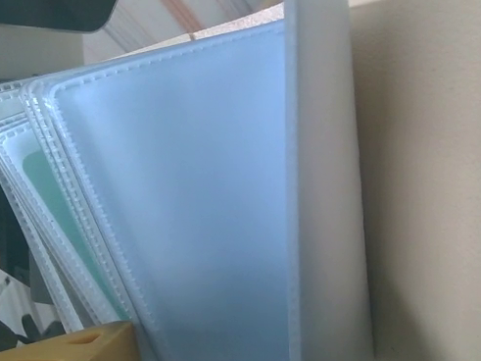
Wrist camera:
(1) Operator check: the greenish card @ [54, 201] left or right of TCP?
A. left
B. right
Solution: A
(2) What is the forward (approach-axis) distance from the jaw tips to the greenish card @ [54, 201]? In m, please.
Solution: 0.011 meters
